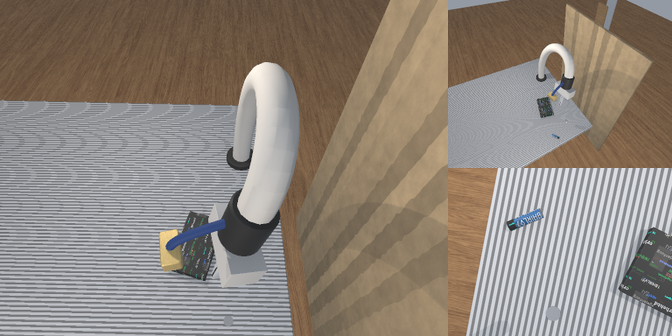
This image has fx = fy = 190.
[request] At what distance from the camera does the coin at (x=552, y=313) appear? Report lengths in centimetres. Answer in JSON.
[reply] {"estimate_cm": 28.0}
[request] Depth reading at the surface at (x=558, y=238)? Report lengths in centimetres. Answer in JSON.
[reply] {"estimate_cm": 28.3}
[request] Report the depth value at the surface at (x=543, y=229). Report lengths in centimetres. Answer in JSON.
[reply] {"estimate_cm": 28.7}
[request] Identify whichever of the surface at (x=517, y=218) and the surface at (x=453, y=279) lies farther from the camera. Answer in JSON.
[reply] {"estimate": "surface at (x=453, y=279)"}
